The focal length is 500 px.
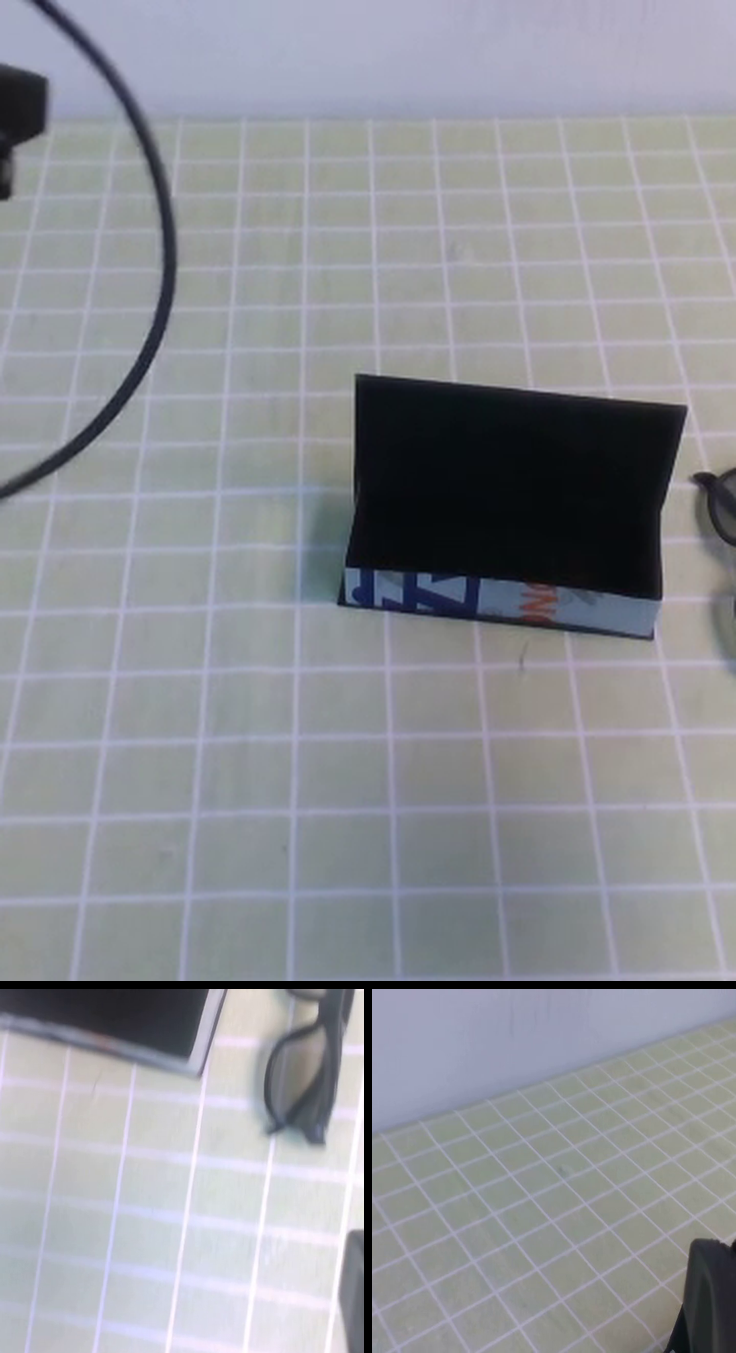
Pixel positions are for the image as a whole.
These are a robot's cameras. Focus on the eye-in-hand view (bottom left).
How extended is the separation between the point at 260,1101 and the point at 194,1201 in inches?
2.99

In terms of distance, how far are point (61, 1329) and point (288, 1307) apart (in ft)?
0.498

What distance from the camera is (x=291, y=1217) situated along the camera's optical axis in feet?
0.993

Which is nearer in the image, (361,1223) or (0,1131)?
(361,1223)

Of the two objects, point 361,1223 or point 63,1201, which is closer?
point 361,1223

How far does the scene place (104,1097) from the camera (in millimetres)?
340

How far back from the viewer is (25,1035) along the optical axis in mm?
354

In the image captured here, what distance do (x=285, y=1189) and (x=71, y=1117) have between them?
15.3cm

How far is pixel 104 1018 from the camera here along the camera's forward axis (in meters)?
0.317

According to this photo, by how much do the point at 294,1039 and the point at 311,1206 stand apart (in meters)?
0.103

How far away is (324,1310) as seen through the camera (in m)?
0.295

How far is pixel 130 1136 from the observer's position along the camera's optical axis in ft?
1.094

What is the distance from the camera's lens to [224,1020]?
317mm

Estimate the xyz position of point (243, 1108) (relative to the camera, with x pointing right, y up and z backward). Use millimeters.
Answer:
(39, 40, -313)

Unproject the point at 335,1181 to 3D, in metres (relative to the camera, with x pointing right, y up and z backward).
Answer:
(0.092, -0.006, -0.297)

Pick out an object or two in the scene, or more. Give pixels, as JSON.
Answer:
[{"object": "glasses", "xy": [311, 1058]}]

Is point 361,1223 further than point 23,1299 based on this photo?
No

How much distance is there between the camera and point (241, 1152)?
1.023ft
